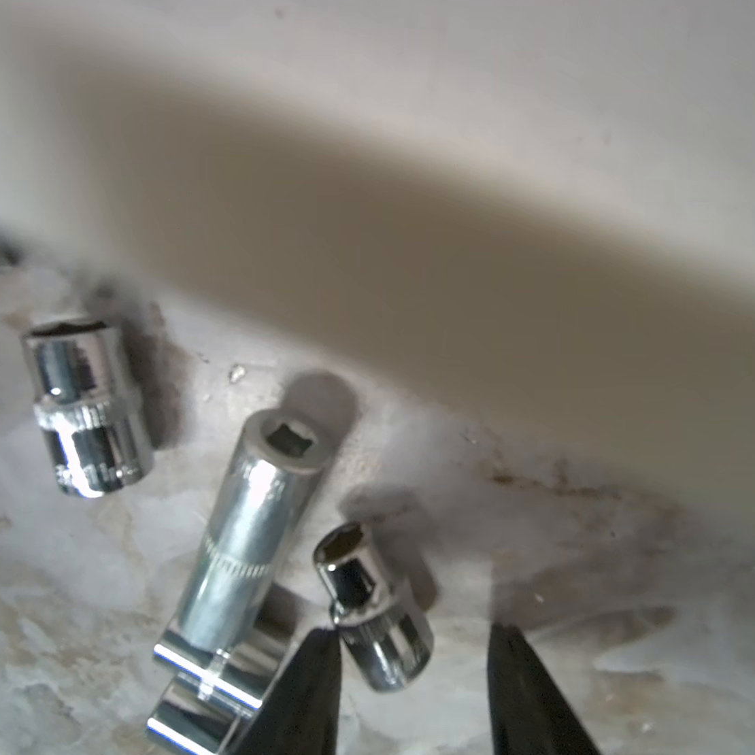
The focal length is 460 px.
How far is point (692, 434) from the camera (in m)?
0.08
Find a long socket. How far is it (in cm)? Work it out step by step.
Location: (283, 456)
Edge pixels: (211, 514), (286, 549)
Apparent span = sqrt((286 - 211)**2 + (549 - 514)**2) = 83 px
Physical span ~ 1.5 cm
Distance from the camera = focal length * physical span / apparent span = 460 * 1.5 / 83 = 8.3 cm
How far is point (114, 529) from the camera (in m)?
0.11
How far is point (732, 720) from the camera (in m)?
0.10
